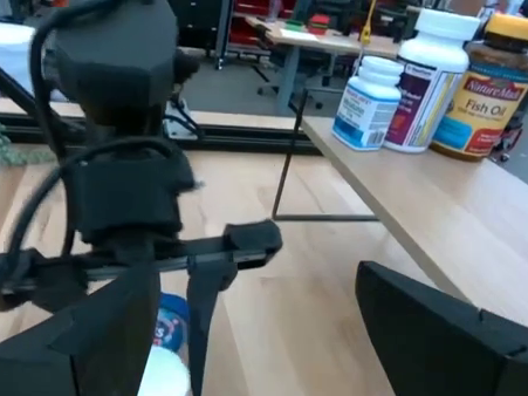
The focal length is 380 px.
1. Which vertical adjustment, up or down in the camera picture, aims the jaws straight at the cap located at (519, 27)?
up
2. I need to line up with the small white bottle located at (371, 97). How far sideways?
right 13.1 cm
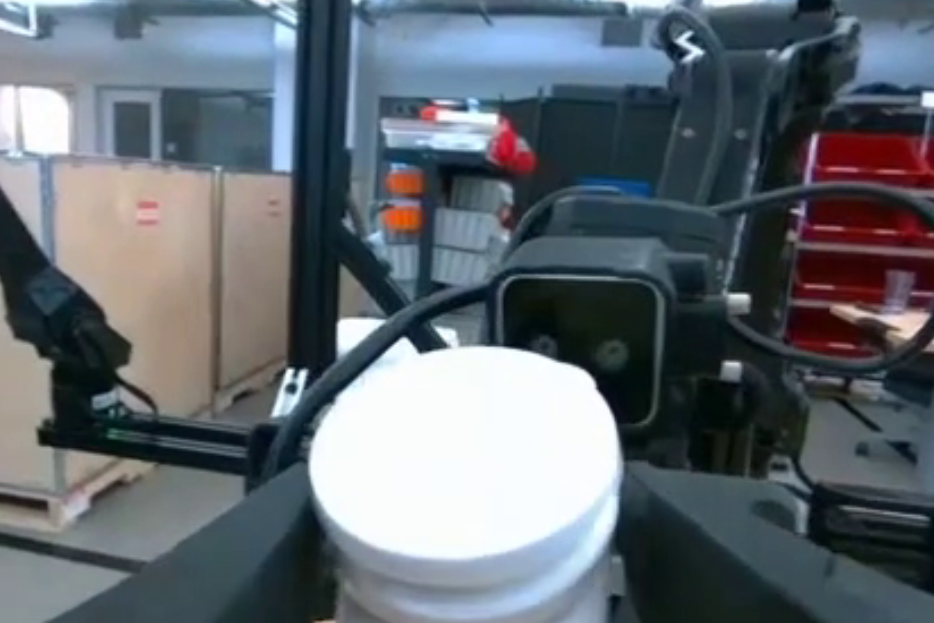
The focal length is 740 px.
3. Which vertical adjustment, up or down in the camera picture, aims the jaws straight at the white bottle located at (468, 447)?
up
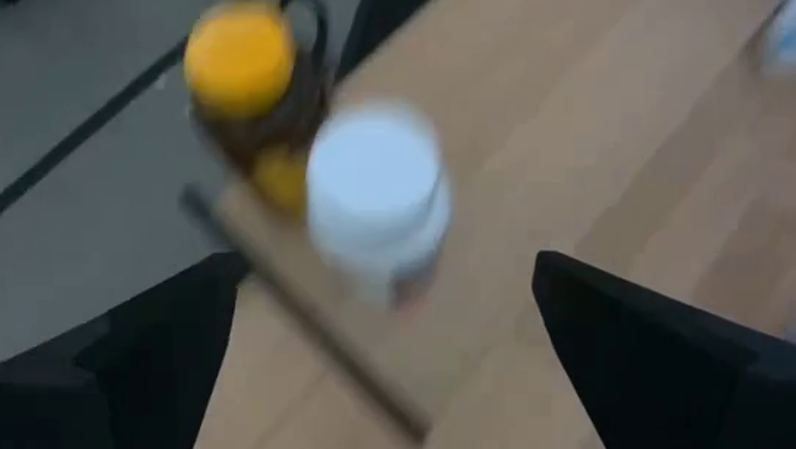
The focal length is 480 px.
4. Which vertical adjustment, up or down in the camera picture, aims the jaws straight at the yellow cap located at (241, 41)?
up
